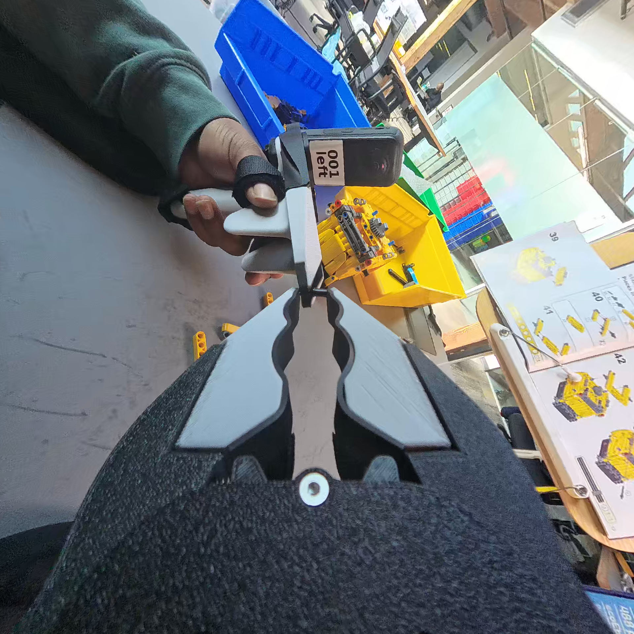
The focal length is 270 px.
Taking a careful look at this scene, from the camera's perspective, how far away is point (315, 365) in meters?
0.317

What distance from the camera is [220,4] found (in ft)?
5.051

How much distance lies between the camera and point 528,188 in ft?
12.925

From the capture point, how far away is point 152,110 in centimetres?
20.5

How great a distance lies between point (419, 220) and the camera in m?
0.624

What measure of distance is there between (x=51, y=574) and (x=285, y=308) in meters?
0.158

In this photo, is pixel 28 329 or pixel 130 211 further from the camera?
pixel 130 211

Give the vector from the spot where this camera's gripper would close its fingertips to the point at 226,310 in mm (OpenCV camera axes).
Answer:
(-89, 8, 108)

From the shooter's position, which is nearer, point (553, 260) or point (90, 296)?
point (90, 296)

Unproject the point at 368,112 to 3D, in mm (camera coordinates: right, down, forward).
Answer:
(642, -2578, 3347)

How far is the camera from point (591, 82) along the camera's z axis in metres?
3.395

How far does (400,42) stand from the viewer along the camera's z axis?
4238 mm

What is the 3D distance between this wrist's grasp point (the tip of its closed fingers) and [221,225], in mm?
111

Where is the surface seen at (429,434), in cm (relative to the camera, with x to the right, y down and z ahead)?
(2.8, 2.9, 6.6)

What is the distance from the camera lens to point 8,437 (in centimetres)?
13.7

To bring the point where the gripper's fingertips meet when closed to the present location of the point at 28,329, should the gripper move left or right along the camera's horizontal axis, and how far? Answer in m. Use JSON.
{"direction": "left", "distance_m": 0.171}

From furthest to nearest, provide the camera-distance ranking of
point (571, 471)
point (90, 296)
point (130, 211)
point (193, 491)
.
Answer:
point (571, 471)
point (130, 211)
point (90, 296)
point (193, 491)

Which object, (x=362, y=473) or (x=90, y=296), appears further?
(x=362, y=473)

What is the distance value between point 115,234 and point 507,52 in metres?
7.627

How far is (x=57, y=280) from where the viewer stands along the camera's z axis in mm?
177

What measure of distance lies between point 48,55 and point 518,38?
7796 millimetres

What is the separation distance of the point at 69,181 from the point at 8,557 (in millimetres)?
235

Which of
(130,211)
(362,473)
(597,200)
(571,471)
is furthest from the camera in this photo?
(597,200)

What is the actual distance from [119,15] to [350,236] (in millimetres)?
256

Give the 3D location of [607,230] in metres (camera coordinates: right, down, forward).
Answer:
(3.556, -1.060, 3.253)

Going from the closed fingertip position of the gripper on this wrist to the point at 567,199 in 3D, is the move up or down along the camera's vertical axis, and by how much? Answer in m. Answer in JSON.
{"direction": "up", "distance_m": 1.574}

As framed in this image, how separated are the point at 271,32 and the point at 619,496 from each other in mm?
772
